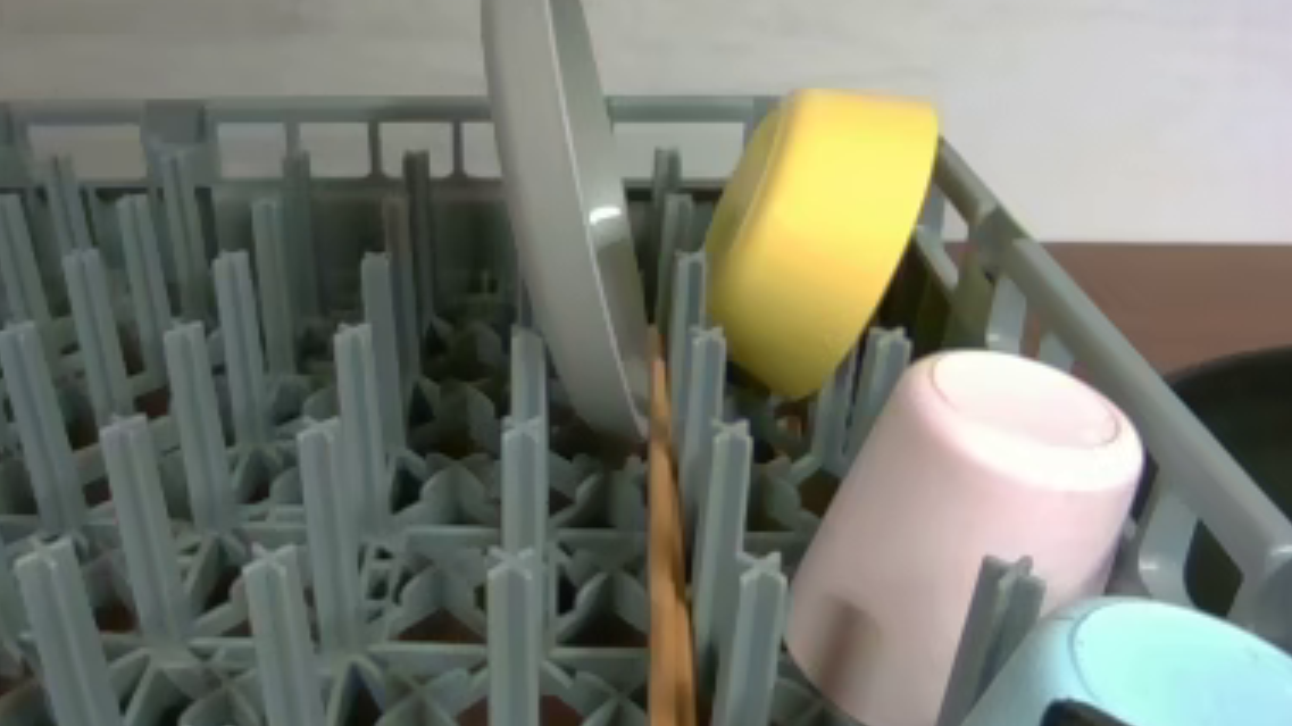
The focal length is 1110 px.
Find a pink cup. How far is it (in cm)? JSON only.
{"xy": [997, 465], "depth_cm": 24.9}
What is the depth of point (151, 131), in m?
0.53
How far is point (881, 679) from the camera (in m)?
0.28
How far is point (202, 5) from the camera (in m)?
0.58
